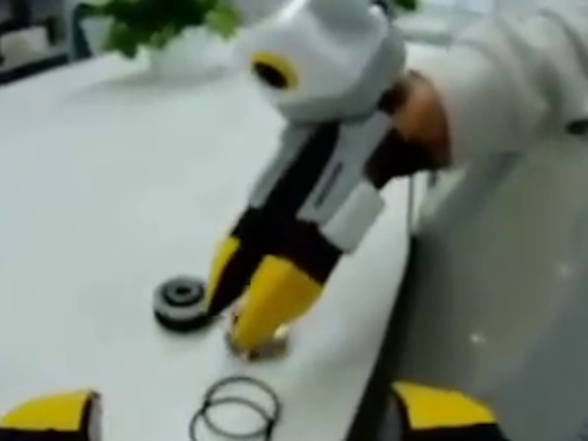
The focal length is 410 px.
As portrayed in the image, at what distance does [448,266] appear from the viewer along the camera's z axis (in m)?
0.32

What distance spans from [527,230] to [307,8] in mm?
199

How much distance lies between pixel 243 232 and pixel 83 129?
0.51m

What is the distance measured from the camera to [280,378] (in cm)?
23.8

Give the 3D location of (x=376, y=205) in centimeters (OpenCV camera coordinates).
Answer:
(4.0, -0.7, 19.3)

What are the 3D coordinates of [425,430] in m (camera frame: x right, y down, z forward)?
(0.033, 0.050, 0.087)

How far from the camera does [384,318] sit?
0.937ft

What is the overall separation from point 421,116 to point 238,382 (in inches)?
7.43

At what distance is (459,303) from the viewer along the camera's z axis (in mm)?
274

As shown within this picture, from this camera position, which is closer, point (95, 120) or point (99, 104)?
point (95, 120)

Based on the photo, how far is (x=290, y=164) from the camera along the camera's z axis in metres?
0.24

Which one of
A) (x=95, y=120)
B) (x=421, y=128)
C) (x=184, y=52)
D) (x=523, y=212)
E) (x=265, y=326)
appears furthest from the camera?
(x=184, y=52)

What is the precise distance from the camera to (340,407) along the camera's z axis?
0.727ft

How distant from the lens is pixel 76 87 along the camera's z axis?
879 millimetres

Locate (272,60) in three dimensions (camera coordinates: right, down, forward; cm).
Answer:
(-0.9, -8.0, 19.5)

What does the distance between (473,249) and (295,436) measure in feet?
0.63

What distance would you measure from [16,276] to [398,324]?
322 mm

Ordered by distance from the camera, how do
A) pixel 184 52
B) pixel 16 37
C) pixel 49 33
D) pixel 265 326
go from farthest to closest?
pixel 49 33, pixel 16 37, pixel 184 52, pixel 265 326

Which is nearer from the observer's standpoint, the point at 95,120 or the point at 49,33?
the point at 95,120

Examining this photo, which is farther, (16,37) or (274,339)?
(16,37)

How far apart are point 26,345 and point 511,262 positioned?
0.34 meters

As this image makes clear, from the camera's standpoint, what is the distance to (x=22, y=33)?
1.93 m

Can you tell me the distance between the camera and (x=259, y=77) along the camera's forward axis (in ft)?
0.69
